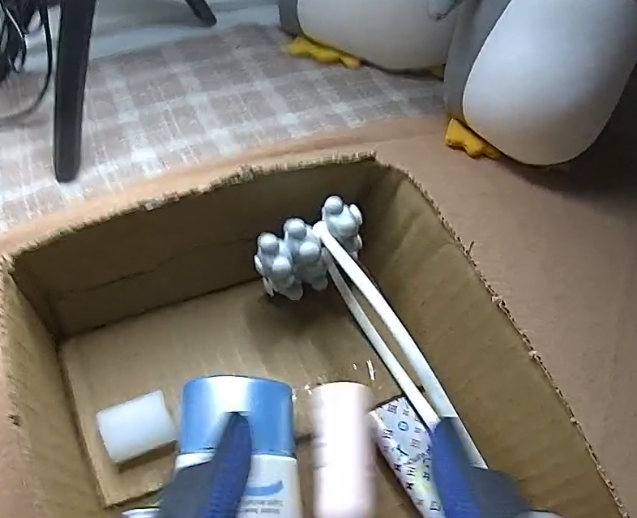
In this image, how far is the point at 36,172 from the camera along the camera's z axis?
0.27 metres

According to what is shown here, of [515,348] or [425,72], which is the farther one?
[425,72]

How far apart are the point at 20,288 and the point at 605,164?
41.5 cm

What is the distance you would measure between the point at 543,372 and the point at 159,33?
36.7cm

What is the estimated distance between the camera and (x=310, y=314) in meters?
0.23

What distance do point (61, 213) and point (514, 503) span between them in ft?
0.85

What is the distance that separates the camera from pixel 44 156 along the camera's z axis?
274 mm

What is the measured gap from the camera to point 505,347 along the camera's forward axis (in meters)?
0.18

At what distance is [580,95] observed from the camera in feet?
0.87

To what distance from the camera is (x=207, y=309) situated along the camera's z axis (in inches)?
8.96

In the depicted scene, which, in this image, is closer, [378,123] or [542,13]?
[542,13]

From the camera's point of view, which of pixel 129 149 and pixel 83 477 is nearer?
pixel 83 477

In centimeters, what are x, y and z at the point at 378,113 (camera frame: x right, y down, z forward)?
(4.2, -10.4, 34.4)

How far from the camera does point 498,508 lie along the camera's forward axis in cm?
7.8

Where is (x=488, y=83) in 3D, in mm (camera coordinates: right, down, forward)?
(104, -111, 286)

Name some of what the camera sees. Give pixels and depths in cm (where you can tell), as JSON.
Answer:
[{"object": "white-handled massager", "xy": [314, 249], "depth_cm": 19.9}, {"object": "pink bottle", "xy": [343, 456], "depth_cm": 17.7}, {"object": "small white block", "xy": [134, 423], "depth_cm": 17.7}, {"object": "blue-capped white tube", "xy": [250, 447]}]

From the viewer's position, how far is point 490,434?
0.641ft

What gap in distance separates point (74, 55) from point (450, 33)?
0.26 meters
